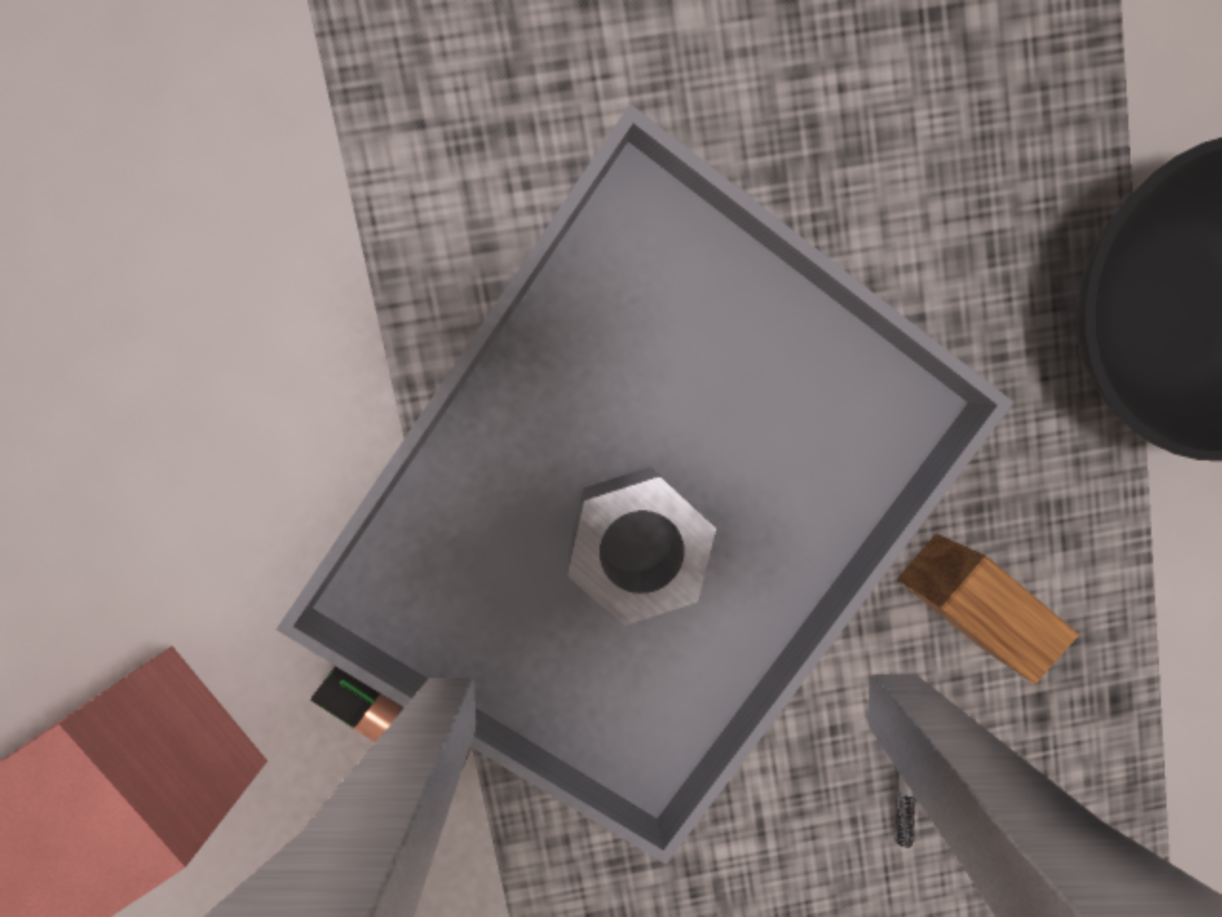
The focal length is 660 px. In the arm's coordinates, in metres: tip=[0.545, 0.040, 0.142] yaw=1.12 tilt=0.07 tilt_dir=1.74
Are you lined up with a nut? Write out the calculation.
Nut: at (655, 581)
Where the gripper would land: (620, 535)
Offset right in the image ≈ 0.009 m
Offset up in the image ≈ -0.010 m
Image right, in the arm's axes = (cos(yaw), sin(yaw)) = (cos(1.12), sin(1.12)) = (0.436, 0.900)
Image up, in the arm's axes = (-sin(yaw), cos(yaw)) = (-0.900, 0.436)
Move = offset right × image right + offset up × image up = 0.009 × (0.436, 0.900) + (-0.010) × (-0.900, 0.436) = (0.013, 0.004) m
New position = tip + move = (0.545, 0.040) + (0.013, 0.004) = (0.558, 0.044) m
Distance to move = √(0.013² + 0.004²) = 0.014 m
Lined up (within 0.02 m)? 0.014 < 0.02, so yes
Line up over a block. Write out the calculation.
Block: at (988, 606)
Where the gripper would land: (620, 535)
Offset right in the image ≈ 0.105 m
Offset up in the image ≈ -0.017 m
Image right, in the arm's axes = (cos(yaw), sin(yaw)) = (cos(1.12), sin(1.12)) = (0.436, 0.900)
Image up, in the arm's axes = (-sin(yaw), cos(yaw)) = (-0.900, 0.436)
Move = offset right × image right + offset up × image up = 0.105 × (0.436, 0.900) + (-0.017) × (-0.900, 0.436) = (0.061, 0.087) m
New position = tip + move = (0.545, 0.040) + (0.061, 0.087) = (0.606, 0.127) m
Distance to move = √(0.061² + 0.087²) = 0.106 m
Lined up already (within 0.02 m)? 0.106 ≥ 0.02, so no
